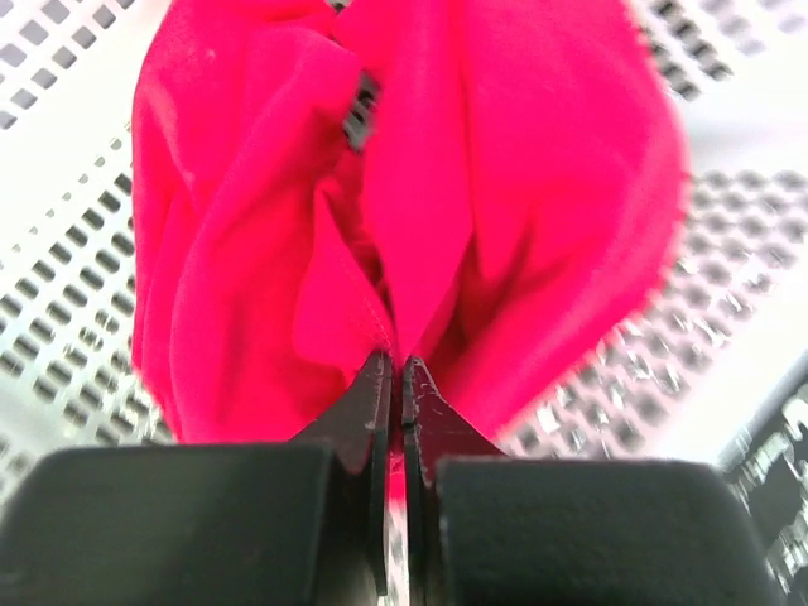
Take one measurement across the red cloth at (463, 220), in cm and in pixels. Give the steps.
Actual span ~ 18.7 cm
Edges: (135, 220), (677, 220)
Apparent span = 677 - 135 = 542 px
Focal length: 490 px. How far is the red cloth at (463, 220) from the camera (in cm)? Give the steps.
Distance from the camera = focal length * actual span / apparent span = 490 * 18.7 / 542 = 16.9 cm
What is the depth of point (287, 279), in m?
0.173
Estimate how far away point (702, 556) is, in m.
0.030
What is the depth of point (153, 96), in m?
0.169
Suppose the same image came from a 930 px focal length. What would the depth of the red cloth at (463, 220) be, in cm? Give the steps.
Distance from the camera = focal length * actual span / apparent span = 930 * 18.7 / 542 = 32.1 cm
